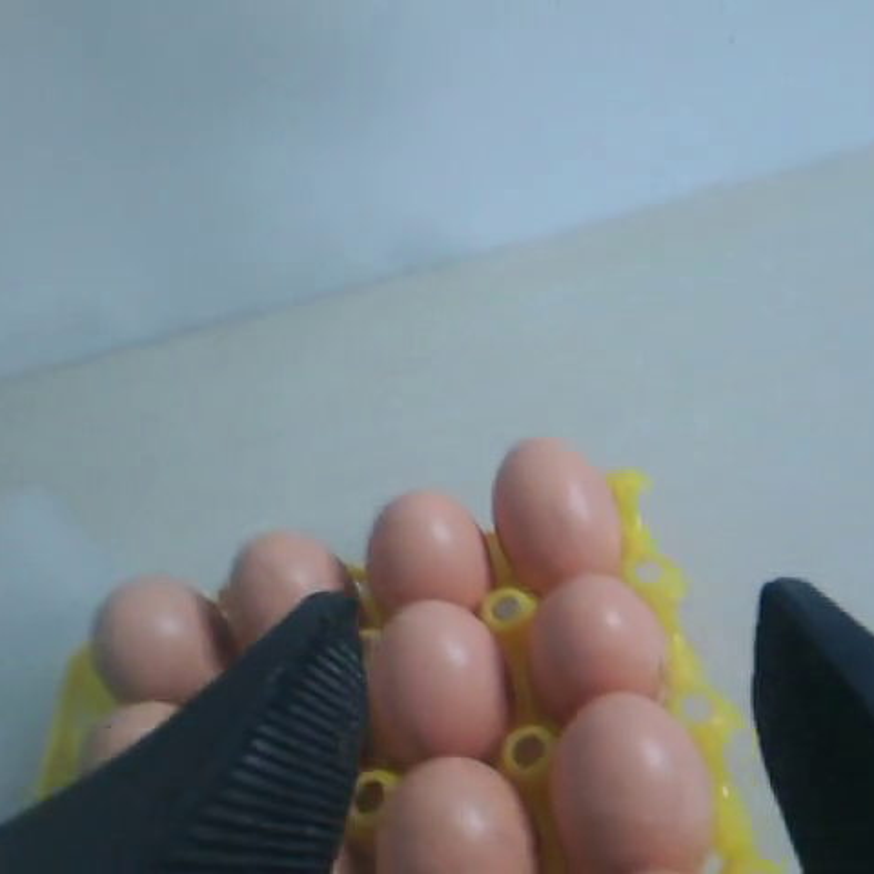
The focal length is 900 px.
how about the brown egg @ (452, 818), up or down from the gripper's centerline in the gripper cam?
In the wrist camera frame, the gripper points at the brown egg @ (452, 818) by going down.
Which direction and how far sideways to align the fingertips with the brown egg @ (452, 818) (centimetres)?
The side-to-side move that centers the gripper on the brown egg @ (452, 818) is 2.4 cm left.
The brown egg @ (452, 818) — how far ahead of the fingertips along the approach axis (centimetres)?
The fingertips would draw even with the brown egg @ (452, 818) after a forward move of 7.2 cm.
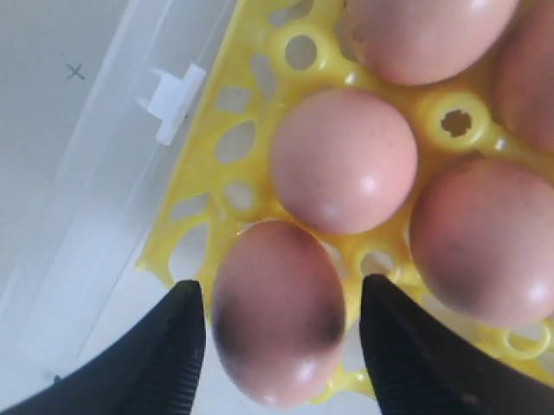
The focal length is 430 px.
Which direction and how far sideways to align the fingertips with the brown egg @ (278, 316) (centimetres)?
The side-to-side move that centers the gripper on the brown egg @ (278, 316) is 0.1 cm left.
